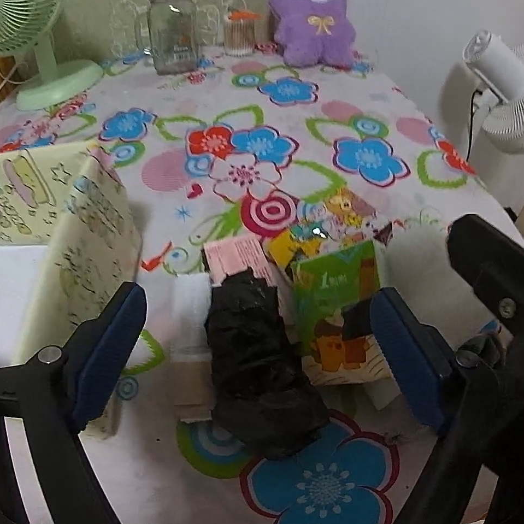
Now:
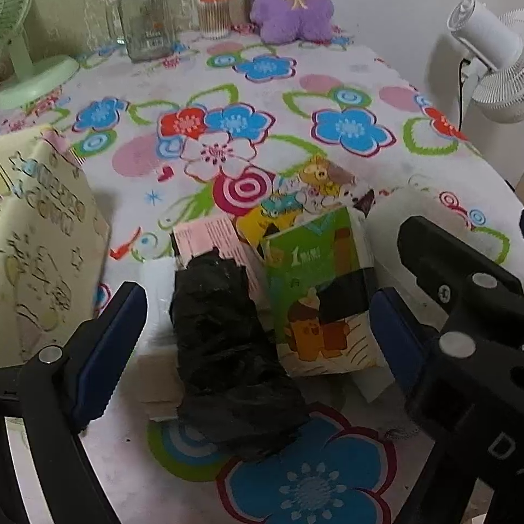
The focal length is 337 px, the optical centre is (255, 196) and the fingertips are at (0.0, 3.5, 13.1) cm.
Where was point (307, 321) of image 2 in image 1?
[331, 337]
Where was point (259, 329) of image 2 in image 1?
[286, 342]
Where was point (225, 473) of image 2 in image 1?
[247, 470]
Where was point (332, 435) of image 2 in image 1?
[344, 438]
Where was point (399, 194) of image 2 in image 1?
[411, 225]
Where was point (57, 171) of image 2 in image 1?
[103, 187]
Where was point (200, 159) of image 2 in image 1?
[228, 179]
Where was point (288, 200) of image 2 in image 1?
[315, 227]
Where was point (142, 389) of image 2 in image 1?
[175, 393]
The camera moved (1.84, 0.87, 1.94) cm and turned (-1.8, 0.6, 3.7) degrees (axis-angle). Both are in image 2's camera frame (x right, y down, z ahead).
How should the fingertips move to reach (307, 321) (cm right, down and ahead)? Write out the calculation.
Match in image 1: (331, 337)
Lens distortion: too large to triangulate
Depth ≈ 14.1 cm
Right of the camera ≈ 2.3 cm
Down from the camera ≈ 5.5 cm
Offset = (right, down, depth) - fingertips = (2.3, 5.5, 14.1) - (0.0, 3.5, 13.1) = (2.3, 2.0, 1.0) cm
Between the fingers? no
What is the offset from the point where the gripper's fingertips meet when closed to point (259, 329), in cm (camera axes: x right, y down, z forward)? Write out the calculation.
Match in image 1: (286, 342)
Lens distortion: too large to triangulate
Depth ≈ 15.4 cm
Right of the camera ≈ 0.2 cm
Down from the camera ≈ 6.4 cm
Offset = (right, down, depth) - fingertips = (0.2, 6.4, 15.4) - (0.0, 3.5, 13.1) = (0.2, 2.9, 2.3) cm
Between the fingers? no
